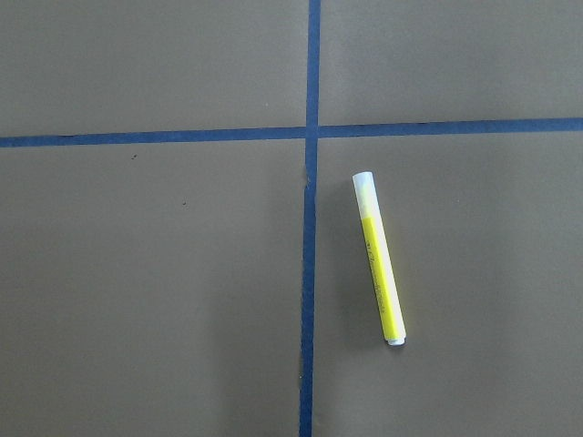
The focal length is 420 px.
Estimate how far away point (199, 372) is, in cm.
34.6
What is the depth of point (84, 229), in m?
0.378
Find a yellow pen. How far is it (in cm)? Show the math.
Position in the image: (383, 279)
Edge pixels: (360, 173), (397, 345)
Apparent size = sqrt((397 - 360)^2 + (345 - 173)^2) = 176 px
Actual size: about 13.3 cm
Distance = focal length * actual size / apparent size = 420 * 13.3 / 176 = 31.7 cm
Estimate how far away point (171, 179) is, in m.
0.370
